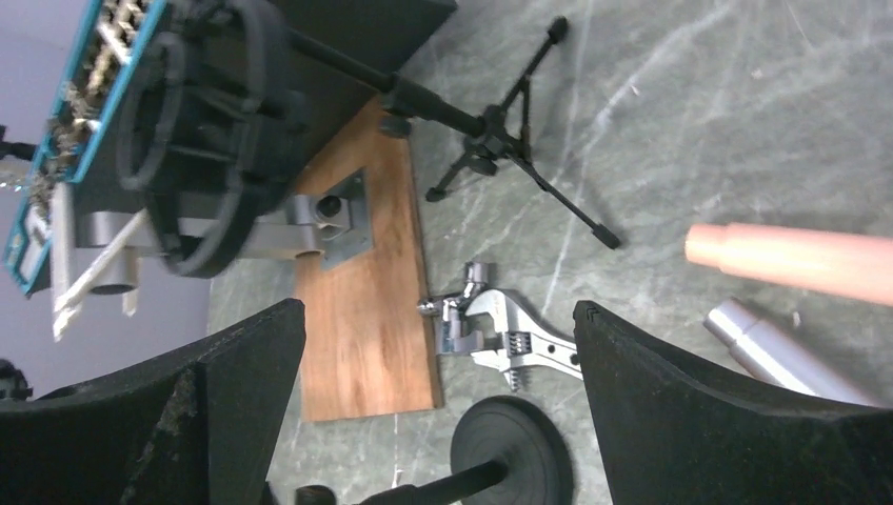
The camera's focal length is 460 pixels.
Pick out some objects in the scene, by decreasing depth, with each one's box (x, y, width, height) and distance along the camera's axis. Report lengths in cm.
- wooden board: [295, 100, 147, 321]; 48.2 cm
- silver adjustable wrench: [464, 288, 118, 103]; 36.2 cm
- black round base stand: [296, 396, 279, 109]; 35.2 cm
- silver metal cylinder: [78, 247, 61, 48]; 34.1 cm
- black tripod: [290, 17, 330, 232]; 33.5 cm
- silver metal cylinder: [703, 299, 184, 108]; 24.1 cm
- pink cylindrical object: [686, 223, 207, 83]; 22.3 cm
- black ring mount: [116, 0, 189, 278]; 13.2 cm

